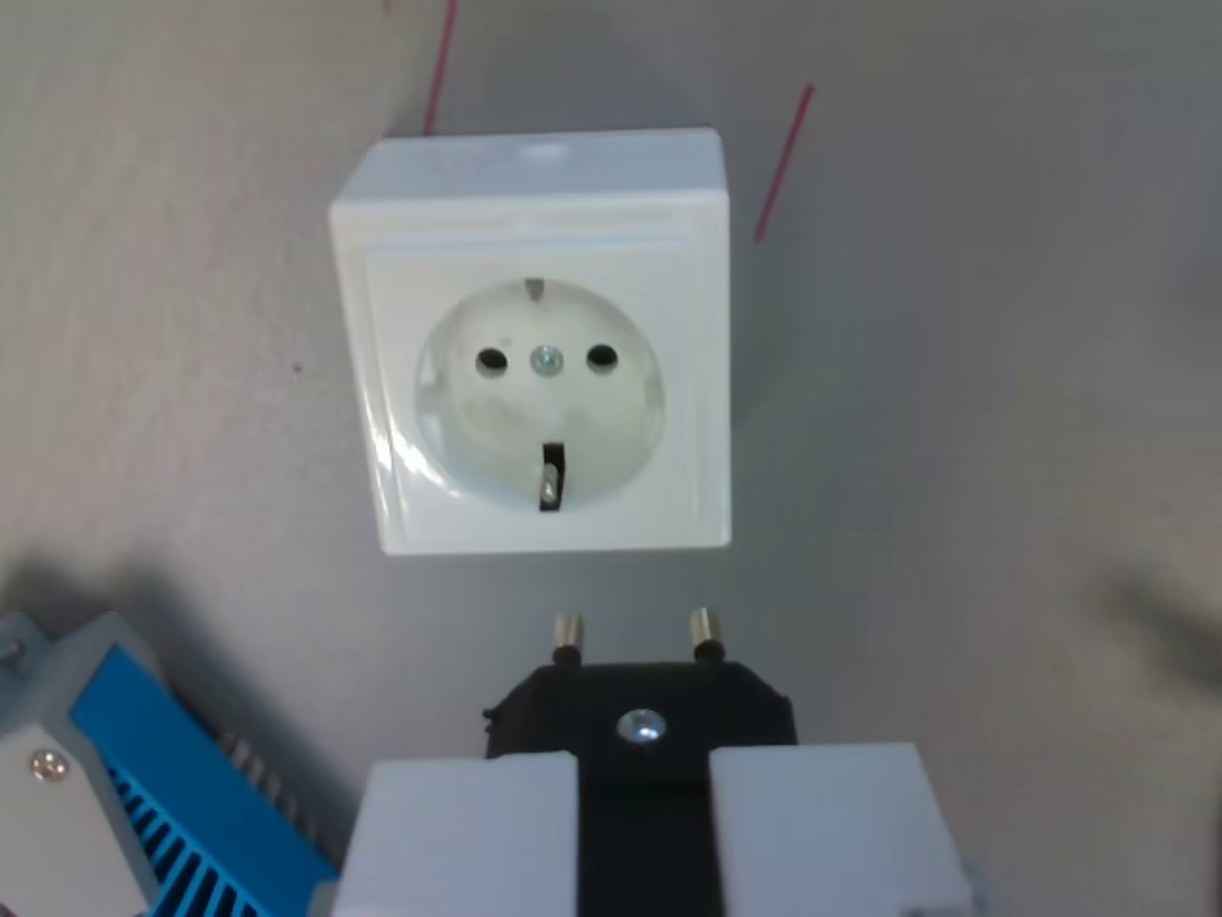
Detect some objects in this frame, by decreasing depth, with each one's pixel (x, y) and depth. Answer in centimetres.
blue and gray device: [117, 801]; 24.2 cm
white power socket: [539, 325]; 19.3 cm

